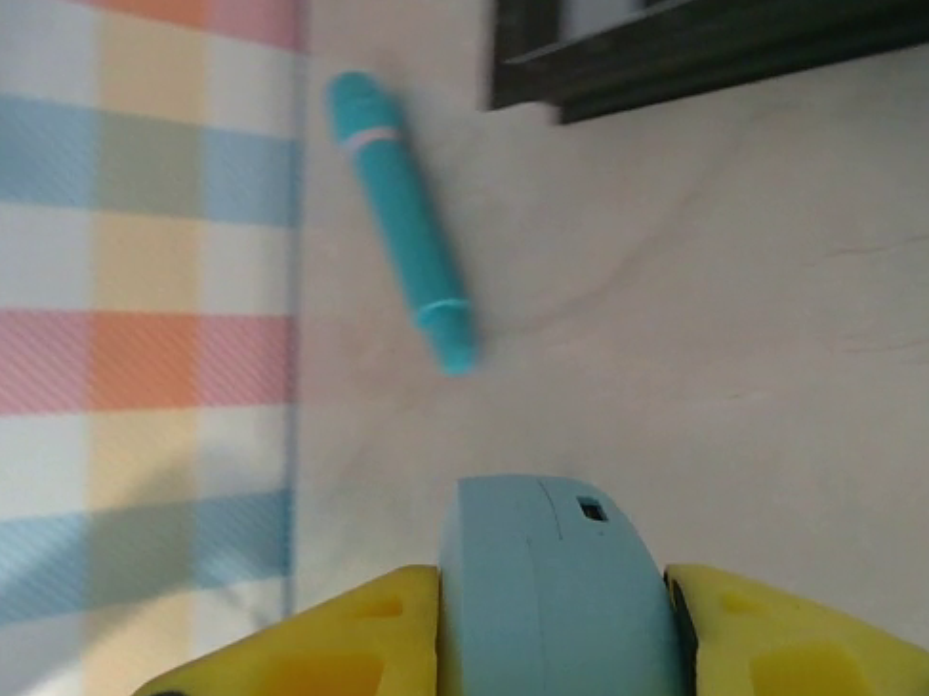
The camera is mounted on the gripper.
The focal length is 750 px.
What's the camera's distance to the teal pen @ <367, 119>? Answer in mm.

482

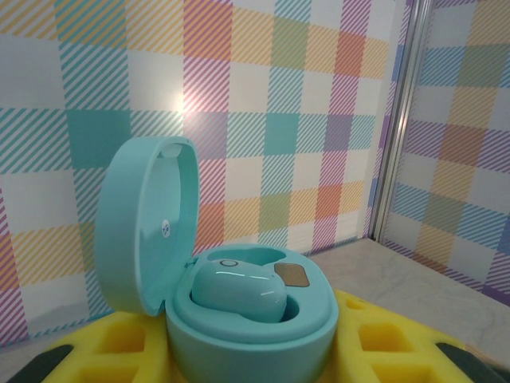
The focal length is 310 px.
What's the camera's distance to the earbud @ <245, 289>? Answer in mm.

62

